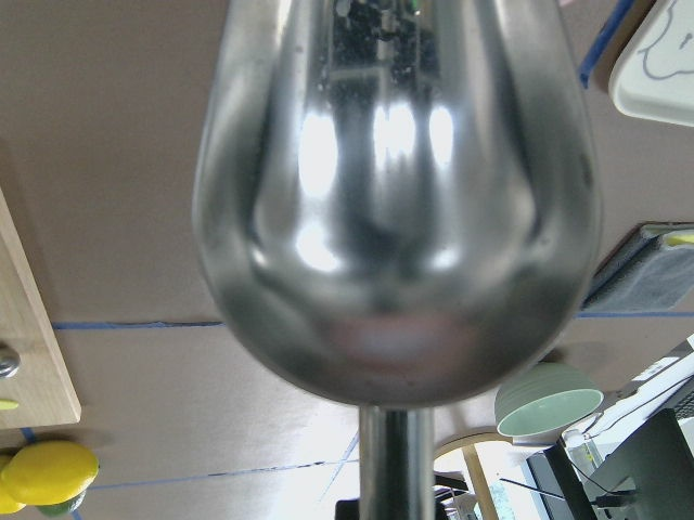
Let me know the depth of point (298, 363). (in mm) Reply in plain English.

Along the camera's viewing axis, point (298, 363) is 102 millimeters out.

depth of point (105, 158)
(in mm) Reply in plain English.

The distance from the camera to point (105, 158) is 293 millimeters.

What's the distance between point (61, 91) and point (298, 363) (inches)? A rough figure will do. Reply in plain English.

distance from point (61, 91) to point (298, 363) is roughly 9 inches

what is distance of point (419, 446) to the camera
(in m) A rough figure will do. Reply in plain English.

From the viewpoint of this photo, point (419, 446) is 0.10 meters away.

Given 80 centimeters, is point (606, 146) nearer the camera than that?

yes

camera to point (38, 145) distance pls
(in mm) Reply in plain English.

In camera coordinates, point (38, 145) has a depth of 279 millimeters.

